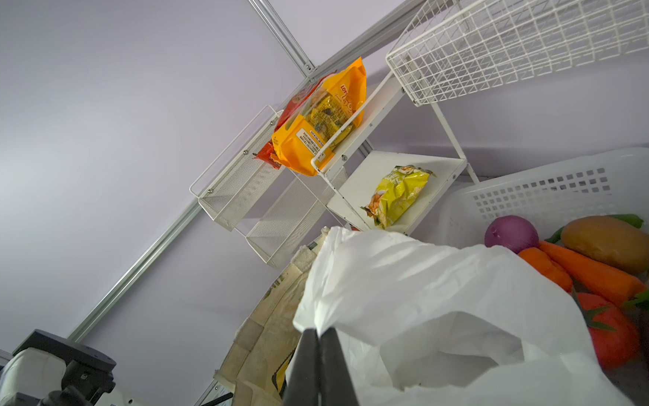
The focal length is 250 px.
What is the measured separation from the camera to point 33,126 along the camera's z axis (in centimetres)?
52.4

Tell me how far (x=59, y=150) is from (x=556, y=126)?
99.9 cm

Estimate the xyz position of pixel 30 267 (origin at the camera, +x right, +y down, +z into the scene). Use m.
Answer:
(-0.681, 0.139, 0.556)

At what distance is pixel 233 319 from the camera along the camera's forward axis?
77.6 cm

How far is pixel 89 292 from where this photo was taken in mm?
612

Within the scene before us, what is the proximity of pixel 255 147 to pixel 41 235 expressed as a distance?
53.0cm

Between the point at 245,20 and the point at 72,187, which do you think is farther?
the point at 245,20

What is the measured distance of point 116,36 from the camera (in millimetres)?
564

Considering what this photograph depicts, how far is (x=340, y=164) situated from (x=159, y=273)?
61.1 centimetres

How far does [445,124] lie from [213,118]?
1.915 feet

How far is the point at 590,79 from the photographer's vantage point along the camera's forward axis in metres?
0.348

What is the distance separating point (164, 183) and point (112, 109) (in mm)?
197

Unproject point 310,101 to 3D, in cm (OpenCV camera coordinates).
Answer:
(-2.0, -13.6, 35.4)

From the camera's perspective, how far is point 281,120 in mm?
470

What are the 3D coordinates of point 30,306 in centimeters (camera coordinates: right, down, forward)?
(-69.2, 22.8, 56.6)

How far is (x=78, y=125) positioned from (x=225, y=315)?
59.5cm

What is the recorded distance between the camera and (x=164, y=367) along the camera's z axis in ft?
2.321

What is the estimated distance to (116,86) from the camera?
0.578 metres

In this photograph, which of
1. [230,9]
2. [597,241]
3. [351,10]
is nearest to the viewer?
[597,241]

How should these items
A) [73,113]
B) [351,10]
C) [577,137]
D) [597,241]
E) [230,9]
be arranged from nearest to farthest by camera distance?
[597,241] < [577,137] < [351,10] < [73,113] < [230,9]

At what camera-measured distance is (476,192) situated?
1.498 feet

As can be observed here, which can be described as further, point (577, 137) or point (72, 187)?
point (72, 187)
